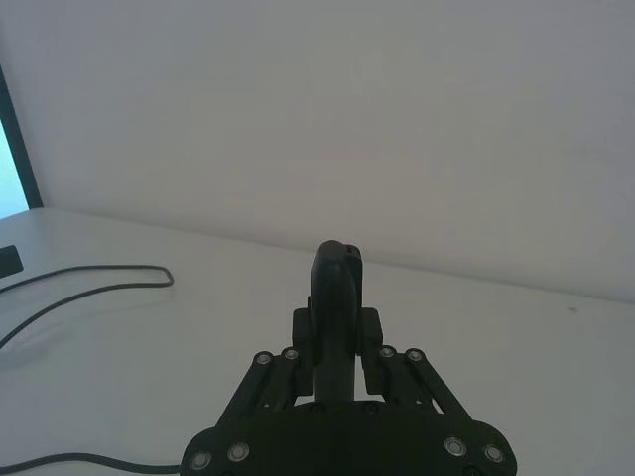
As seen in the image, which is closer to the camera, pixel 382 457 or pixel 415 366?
pixel 382 457

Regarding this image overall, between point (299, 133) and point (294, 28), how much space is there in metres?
0.14

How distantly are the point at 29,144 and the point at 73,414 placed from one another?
63.3 cm

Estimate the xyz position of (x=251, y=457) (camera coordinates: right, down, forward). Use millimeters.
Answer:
(-17, 56, 99)

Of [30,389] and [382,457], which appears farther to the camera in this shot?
[30,389]

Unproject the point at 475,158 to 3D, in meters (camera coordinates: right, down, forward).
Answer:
(0.205, -0.105, 0.510)

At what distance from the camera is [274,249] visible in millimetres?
631

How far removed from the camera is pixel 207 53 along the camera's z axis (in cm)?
55.9

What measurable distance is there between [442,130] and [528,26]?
14.3 centimetres

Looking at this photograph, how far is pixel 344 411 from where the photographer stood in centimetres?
11.4

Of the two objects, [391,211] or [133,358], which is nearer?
[133,358]

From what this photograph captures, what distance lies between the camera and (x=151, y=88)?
2.009ft

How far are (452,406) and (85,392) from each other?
35.6 cm

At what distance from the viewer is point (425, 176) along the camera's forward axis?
541 mm

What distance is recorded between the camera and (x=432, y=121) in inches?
19.96

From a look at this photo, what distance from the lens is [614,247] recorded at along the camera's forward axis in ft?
1.65

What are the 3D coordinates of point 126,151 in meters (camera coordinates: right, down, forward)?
(-0.339, -0.153, 0.681)

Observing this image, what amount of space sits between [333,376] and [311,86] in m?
0.46

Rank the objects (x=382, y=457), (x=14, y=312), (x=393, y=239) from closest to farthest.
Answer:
(x=382, y=457)
(x=14, y=312)
(x=393, y=239)

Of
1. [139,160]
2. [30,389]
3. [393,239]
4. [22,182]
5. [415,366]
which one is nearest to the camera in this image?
[415,366]

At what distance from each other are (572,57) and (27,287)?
0.72m

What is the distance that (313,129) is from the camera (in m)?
0.56

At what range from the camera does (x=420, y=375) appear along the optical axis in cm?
14.1
